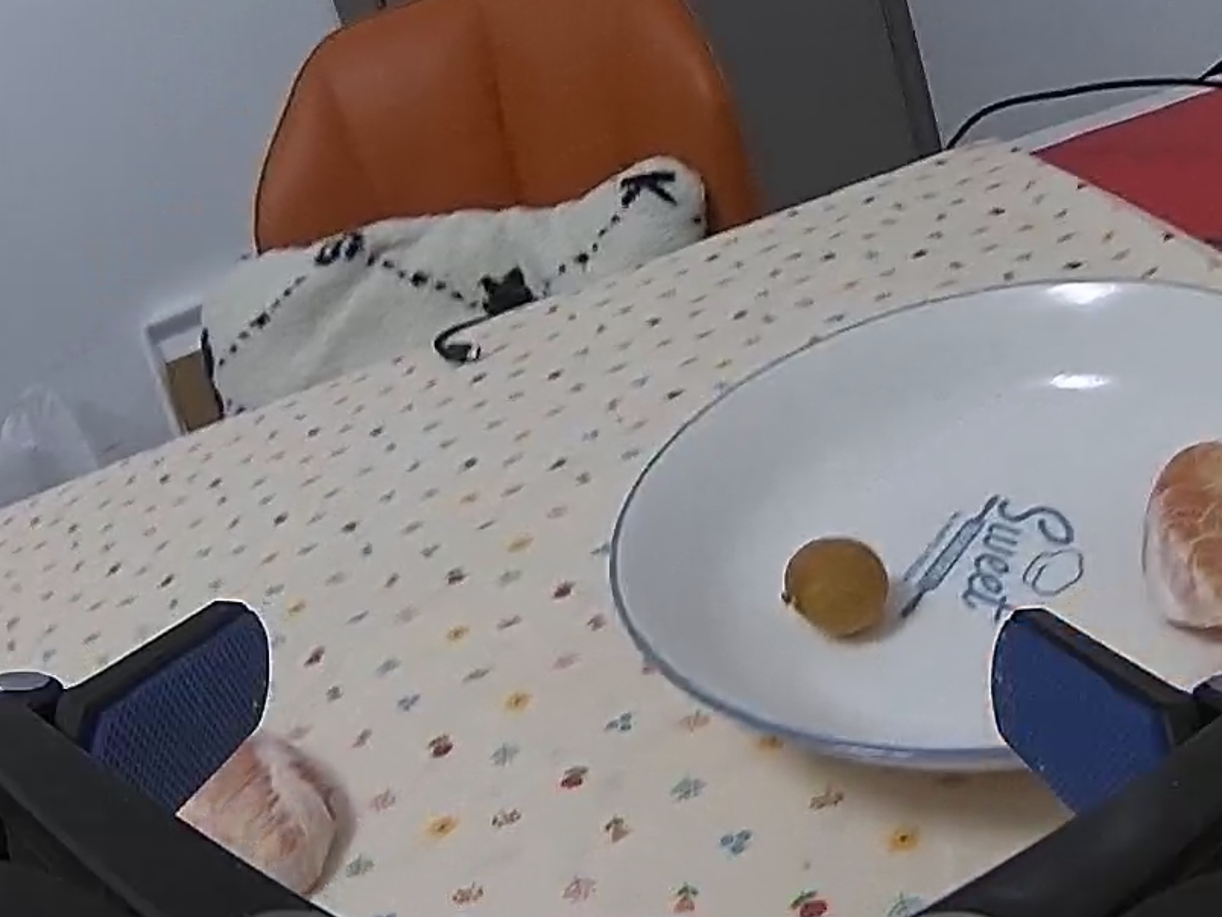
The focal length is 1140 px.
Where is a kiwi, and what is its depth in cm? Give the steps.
Position in the image: (832, 583)
Endpoints: (800, 547), (878, 624)
Size in pixels = sqrt((878 - 800)^2 + (624 - 547)^2) = 110 px
True size: about 2.9 cm
Distance = focal length * true size / size in pixels = 1140 * 2.9 / 110 = 30.1 cm
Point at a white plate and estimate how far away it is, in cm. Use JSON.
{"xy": [1026, 403], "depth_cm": 34.8}
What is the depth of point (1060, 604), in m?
0.274
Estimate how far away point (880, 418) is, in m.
0.362
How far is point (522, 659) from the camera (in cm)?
33.5
